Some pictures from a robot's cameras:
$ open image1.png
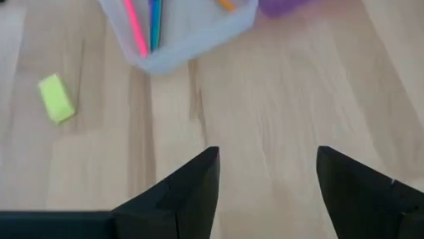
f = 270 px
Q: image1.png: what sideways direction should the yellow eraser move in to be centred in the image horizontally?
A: Right.
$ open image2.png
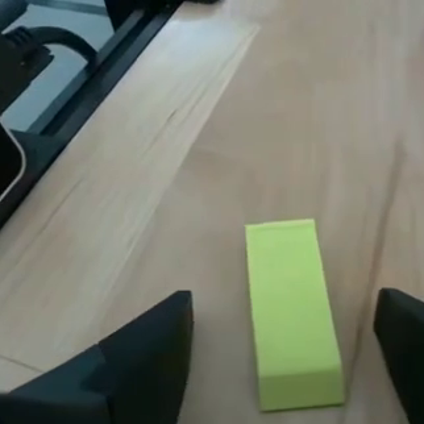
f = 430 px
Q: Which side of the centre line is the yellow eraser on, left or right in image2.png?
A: Right.
